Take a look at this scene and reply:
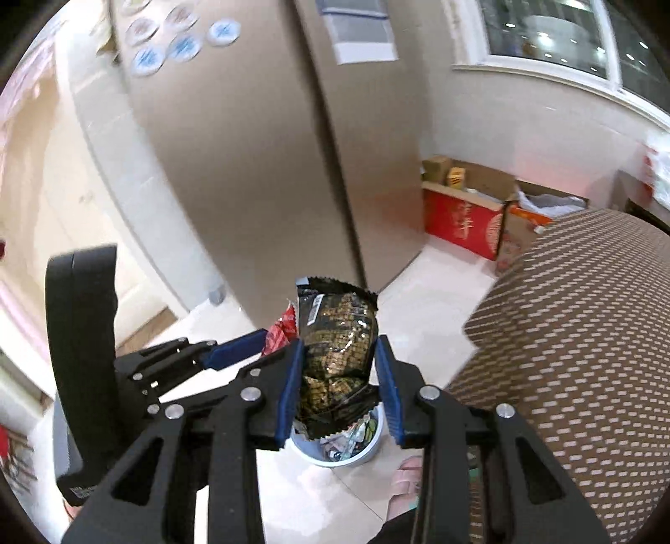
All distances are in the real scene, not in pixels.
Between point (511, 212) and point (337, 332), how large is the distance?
1.047 meters

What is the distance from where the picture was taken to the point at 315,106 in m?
0.593

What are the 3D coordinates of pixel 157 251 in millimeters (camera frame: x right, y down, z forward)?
(-935, -141, 1095)

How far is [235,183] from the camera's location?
1.845 feet

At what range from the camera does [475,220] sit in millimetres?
1083

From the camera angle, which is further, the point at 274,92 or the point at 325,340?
the point at 274,92

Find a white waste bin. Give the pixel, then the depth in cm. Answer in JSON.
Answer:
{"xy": [336, 444], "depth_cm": 61.8}

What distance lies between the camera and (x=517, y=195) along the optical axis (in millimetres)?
862

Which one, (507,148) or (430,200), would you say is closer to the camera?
(507,148)

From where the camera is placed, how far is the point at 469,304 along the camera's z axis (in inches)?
38.17

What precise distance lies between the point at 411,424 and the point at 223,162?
2.047 feet

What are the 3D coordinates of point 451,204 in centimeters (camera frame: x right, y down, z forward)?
(55.6, -36.3, 114.0)

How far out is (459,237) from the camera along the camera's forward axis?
1.223m

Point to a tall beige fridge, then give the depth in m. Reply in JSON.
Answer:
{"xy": [258, 167], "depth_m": 0.580}

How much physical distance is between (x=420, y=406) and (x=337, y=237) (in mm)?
788

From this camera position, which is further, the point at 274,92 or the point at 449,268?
the point at 449,268

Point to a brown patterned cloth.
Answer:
(587, 334)

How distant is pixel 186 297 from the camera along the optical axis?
1302mm

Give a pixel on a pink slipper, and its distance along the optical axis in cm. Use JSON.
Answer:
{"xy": [404, 489], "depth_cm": 50.5}

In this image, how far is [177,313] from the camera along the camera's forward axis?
1.290m

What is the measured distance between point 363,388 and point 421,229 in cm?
117.9
